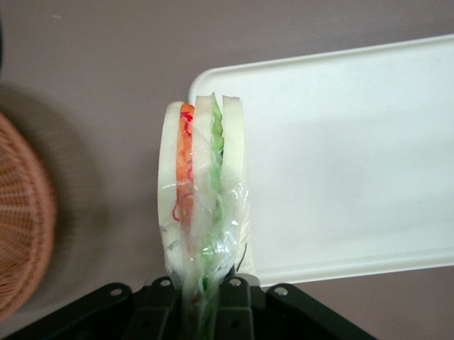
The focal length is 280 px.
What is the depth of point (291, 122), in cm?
31.8
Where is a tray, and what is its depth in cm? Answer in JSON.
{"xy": [340, 163], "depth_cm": 32.4}
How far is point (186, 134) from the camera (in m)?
0.15
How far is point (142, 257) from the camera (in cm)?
35.0
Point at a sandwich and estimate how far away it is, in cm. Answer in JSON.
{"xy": [202, 192], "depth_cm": 12.9}
